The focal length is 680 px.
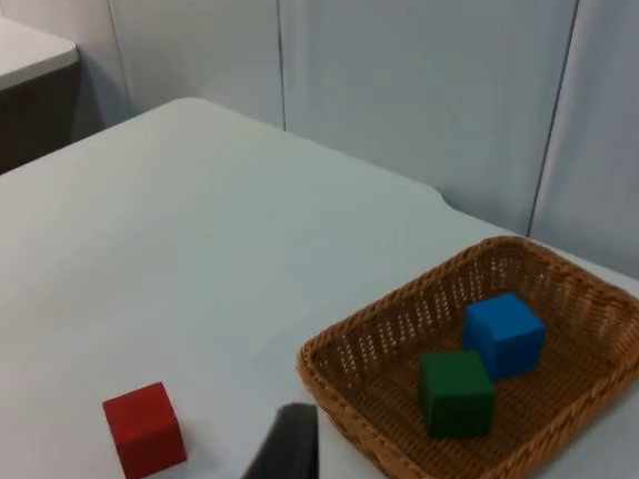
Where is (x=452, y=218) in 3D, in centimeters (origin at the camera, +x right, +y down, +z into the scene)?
(16.5, -2.6, 83.8)

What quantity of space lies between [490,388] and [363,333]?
0.122 metres

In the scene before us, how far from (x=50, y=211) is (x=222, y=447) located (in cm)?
44.8

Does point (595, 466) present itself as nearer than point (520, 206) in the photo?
Yes

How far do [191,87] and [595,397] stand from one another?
835mm

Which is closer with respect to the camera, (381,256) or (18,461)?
(18,461)

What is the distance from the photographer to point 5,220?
84.9 centimetres

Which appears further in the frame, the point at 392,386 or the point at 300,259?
the point at 300,259

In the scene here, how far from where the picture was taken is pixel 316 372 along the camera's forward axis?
54.1 centimetres

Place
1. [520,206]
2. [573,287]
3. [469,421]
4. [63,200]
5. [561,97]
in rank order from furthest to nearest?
[63,200], [520,206], [561,97], [573,287], [469,421]

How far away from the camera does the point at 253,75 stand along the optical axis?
3.357 feet

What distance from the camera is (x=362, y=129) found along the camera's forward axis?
933mm

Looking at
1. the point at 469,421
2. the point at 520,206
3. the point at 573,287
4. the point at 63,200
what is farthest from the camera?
the point at 63,200

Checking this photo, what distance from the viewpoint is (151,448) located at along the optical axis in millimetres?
529

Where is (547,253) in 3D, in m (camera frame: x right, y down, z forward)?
(0.224, 0.014, 0.671)

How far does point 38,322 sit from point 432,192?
499 mm

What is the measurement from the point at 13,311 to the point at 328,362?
352 millimetres

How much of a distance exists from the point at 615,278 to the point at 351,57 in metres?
0.420

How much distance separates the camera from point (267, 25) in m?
0.957

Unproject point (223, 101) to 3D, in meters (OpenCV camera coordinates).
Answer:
(-0.153, -0.221, 1.100)

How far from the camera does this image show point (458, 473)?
526mm

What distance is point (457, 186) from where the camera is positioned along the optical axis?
0.872 meters

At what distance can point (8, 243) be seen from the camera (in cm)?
80.9
